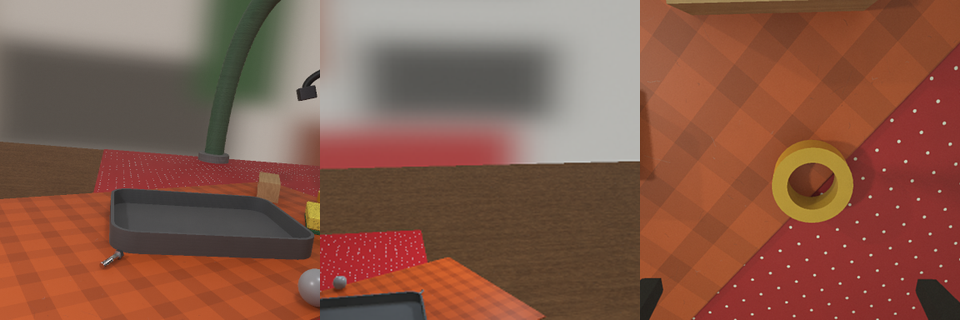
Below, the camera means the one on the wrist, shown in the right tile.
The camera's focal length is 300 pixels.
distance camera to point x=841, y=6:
159 millimeters
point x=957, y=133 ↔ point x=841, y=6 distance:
112 millimeters
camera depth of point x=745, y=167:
202 millimeters
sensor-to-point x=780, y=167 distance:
182 millimeters
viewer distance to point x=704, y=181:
205 millimeters
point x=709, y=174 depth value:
203 millimeters
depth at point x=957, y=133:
199 millimeters
